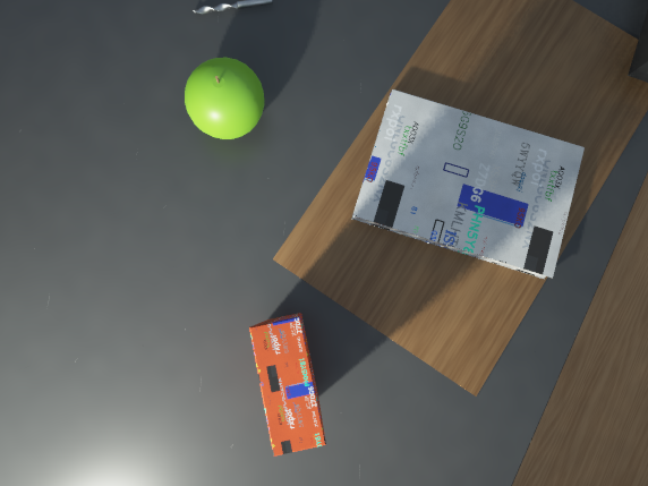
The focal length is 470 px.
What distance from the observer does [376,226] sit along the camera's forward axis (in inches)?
20.11

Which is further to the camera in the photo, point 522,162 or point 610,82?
point 610,82

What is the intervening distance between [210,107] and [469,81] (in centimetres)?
29.5

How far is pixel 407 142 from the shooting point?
0.51m

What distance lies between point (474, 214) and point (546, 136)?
0.12 meters

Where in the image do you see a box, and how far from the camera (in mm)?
[288,384], 325 mm

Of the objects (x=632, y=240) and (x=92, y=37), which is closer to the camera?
(x=92, y=37)

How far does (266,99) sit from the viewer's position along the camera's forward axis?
20.77 inches

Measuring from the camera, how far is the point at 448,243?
494 millimetres

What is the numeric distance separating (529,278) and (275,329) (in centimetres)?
31.4

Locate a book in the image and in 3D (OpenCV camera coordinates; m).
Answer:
(469, 184), at (0.155, -0.063, 0.503)

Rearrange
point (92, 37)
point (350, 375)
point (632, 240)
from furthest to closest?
point (632, 240) > point (92, 37) > point (350, 375)

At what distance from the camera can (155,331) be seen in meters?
0.49

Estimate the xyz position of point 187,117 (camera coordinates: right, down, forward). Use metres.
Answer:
(-0.154, -0.141, 0.521)

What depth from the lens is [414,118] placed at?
20.10 inches

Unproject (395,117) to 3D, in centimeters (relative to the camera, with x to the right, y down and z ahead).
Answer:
(7.8, -13.7, 51.0)

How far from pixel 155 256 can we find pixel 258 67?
243mm

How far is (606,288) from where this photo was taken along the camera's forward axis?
1.48 meters

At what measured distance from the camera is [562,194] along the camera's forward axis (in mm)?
506
